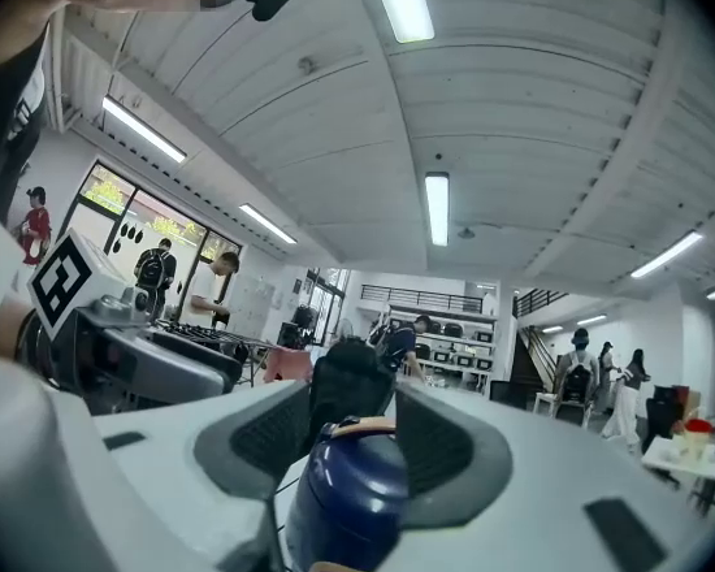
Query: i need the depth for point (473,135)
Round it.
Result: 4 feet
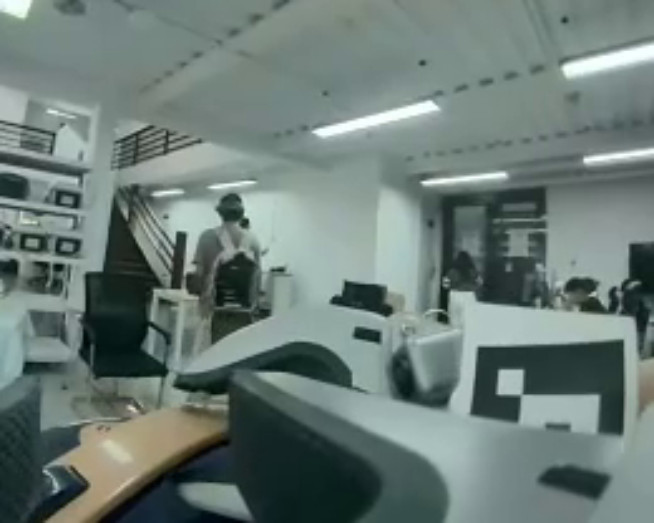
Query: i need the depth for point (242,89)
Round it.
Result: 11 feet
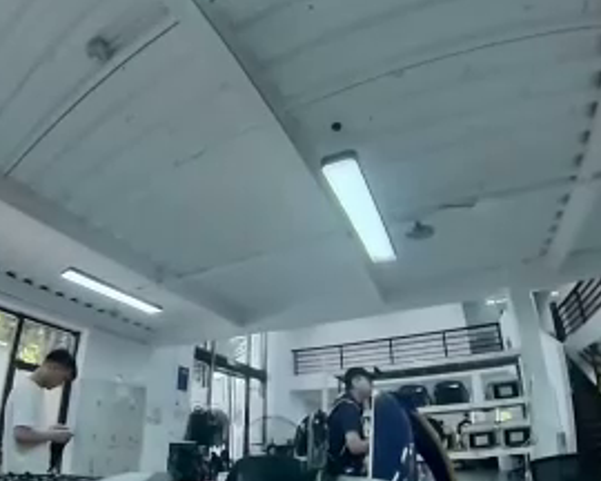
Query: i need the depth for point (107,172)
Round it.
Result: 7 feet
